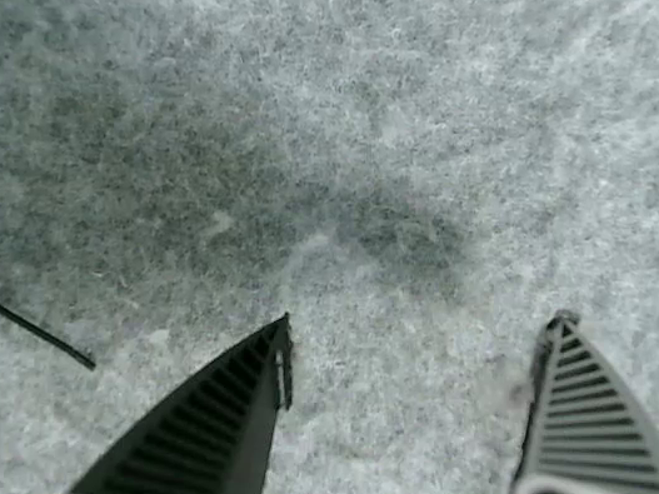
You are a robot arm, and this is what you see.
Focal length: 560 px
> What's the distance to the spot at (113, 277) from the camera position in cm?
14.9 cm
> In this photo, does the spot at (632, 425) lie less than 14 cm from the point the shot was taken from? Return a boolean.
True
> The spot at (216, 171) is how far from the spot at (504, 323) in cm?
8.6 cm
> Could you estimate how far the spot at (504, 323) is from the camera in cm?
15.0 cm
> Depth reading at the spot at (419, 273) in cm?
15.0 cm
